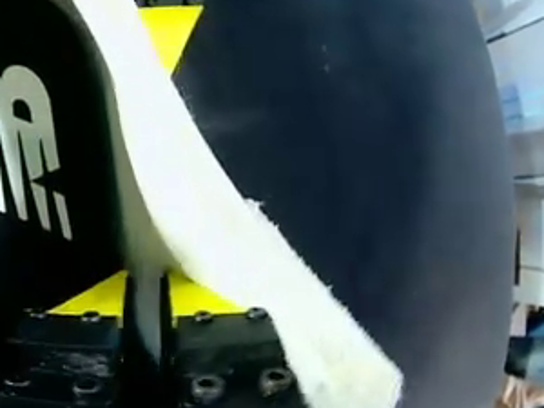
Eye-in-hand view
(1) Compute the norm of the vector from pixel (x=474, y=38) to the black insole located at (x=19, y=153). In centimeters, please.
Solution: They're about 30.6 cm apart.
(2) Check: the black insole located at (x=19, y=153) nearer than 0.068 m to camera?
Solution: No
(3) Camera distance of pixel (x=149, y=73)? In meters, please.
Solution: Looks like 0.072 m.
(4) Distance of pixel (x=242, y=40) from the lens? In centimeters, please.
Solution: It's 16.6 cm away.
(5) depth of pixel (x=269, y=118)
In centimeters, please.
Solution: Estimated at 17.3 cm.
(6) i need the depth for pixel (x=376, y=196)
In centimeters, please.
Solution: It's about 20.2 cm away.
